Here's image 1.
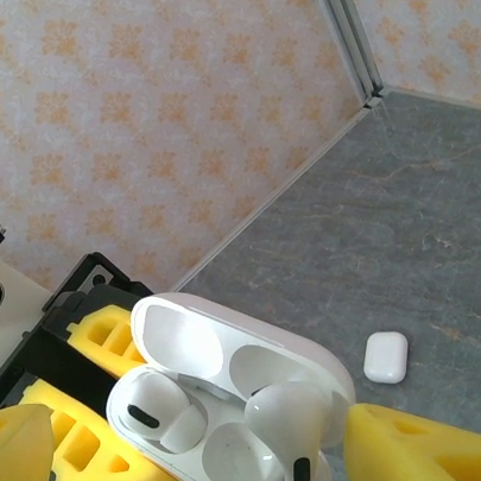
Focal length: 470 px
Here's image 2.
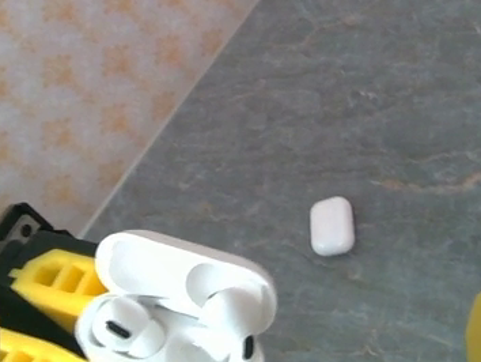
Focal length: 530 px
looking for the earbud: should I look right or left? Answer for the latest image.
left
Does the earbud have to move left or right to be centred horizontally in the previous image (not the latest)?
right
